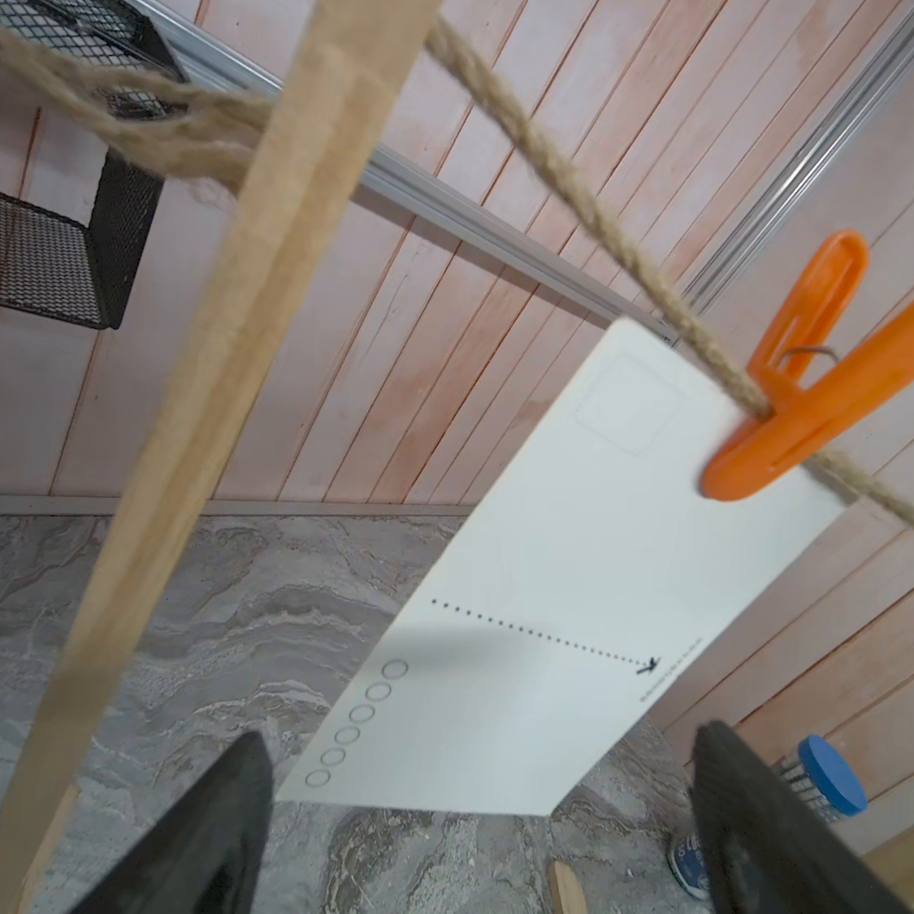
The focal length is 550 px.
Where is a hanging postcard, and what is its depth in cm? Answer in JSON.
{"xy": [560, 581], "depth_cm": 13.0}
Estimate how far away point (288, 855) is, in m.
0.395
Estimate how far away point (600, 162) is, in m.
0.591
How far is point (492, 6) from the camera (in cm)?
43.1
